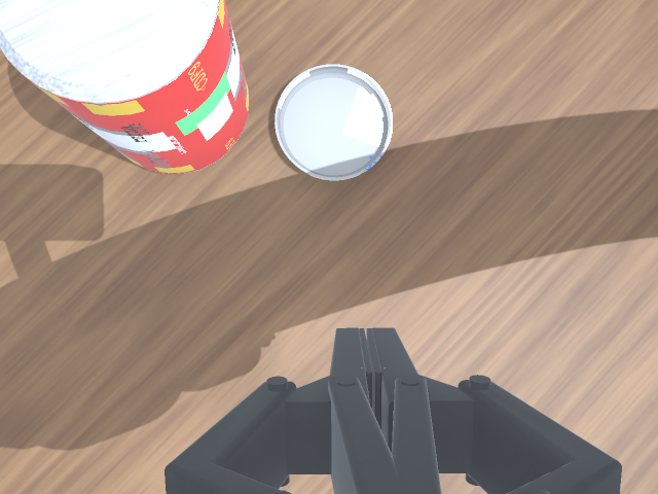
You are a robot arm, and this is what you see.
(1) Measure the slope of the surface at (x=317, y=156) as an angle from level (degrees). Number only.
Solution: 0
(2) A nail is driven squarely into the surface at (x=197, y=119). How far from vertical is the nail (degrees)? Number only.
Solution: 90
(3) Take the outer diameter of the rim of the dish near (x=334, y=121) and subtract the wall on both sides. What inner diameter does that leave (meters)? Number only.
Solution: 0.056
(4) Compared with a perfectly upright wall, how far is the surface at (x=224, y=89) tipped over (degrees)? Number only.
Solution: 0
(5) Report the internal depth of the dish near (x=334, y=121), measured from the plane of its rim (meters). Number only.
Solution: 0.008
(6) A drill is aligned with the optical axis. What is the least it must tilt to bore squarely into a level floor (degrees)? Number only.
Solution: 6
